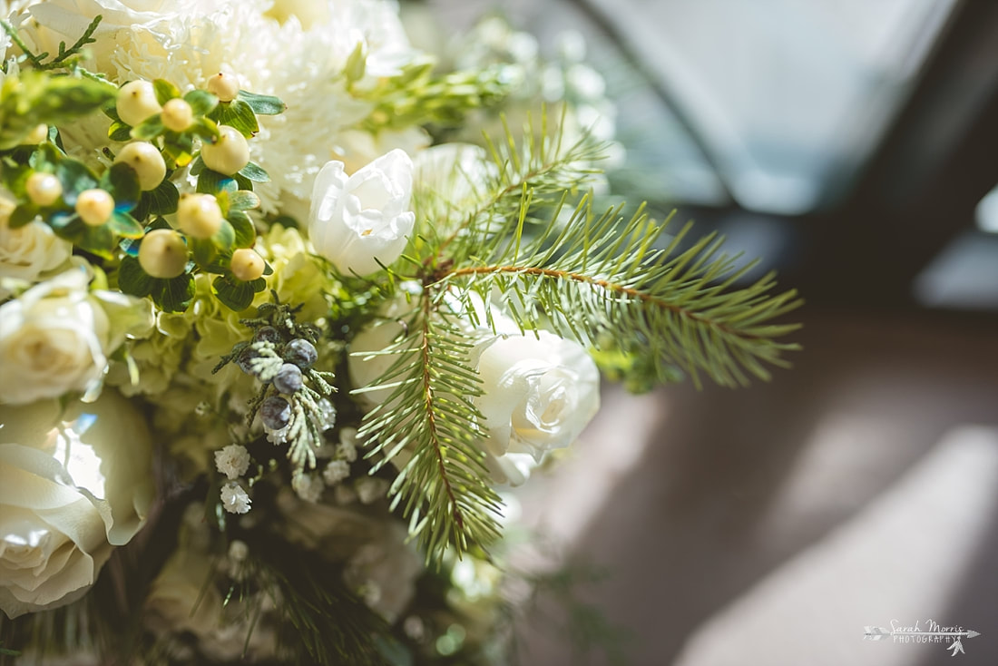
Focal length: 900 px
I'm about to grab the white rose at <533, 398>. How wide is it? Answer: 0.039 metres.
Depth of the evergreen sprig at <638, 296> from the viewer? Answer: 0.229 metres.
what is distance of the cluster of white berries at <153, 171> to the camera Answer: 0.205 metres.
In this picture, how far from the camera is the white rose at <533, 398>? Answer: 0.225 metres.
